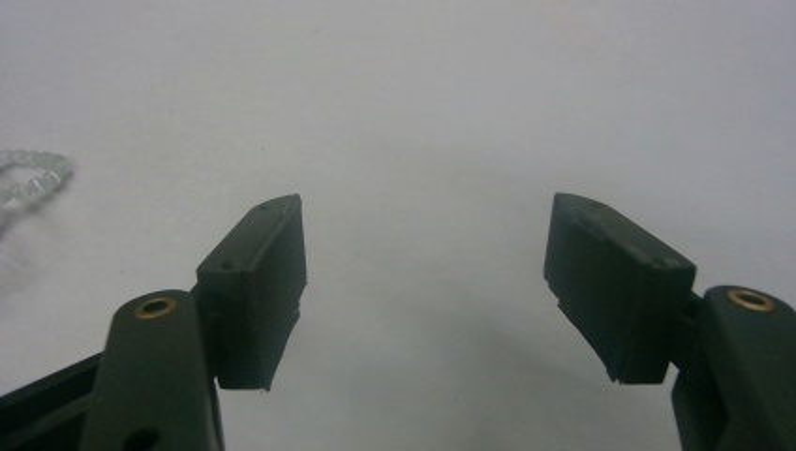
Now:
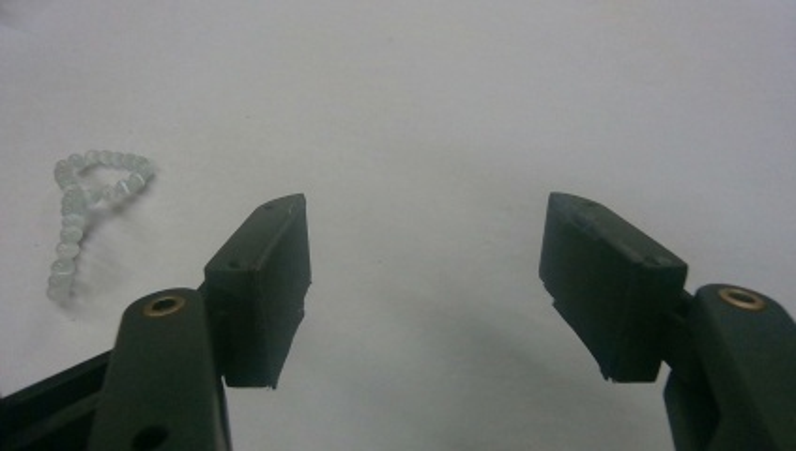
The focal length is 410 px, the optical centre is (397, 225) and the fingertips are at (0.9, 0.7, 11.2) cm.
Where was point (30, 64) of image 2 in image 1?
out of view
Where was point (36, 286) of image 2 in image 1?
out of view
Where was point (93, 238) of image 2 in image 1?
[6, 237]
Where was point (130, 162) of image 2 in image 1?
[46, 160]
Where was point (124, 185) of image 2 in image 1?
[37, 183]
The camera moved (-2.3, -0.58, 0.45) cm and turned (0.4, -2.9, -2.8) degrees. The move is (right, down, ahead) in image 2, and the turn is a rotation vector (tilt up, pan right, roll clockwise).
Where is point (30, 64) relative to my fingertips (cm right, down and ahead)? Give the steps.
In image 1: out of view, so can't triangulate
Estimated depth ≈ 22.1 cm
Right of the camera = (x - centre x) · depth / focal length = (30 - 397) · 22.1 / 410 = -19.8 cm
Down from the camera = (y - centre y) · depth / focal length = (64 - 225) · 22.1 / 410 = -8.7 cm
From the fingertips = (right, down, depth) - fingertips = (-19.8, -8.7, 22.1) - (0.9, 0.7, 11.2) = (-20.7, -9.4, 10.9) cm
Would closing now pinch that exact spot? no
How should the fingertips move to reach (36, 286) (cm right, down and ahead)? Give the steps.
In image 1: out of view, so can't triangulate
Estimated depth ≈ 14.8 cm
Right of the camera ≈ -13.2 cm
Down from the camera ≈ 2.2 cm
From the fingertips = (right, down, depth) - fingertips = (-13.2, 2.2, 14.8) - (0.9, 0.7, 11.2) = (-14.1, 1.5, 3.6) cm
Would closing now pinch that exact spot? no
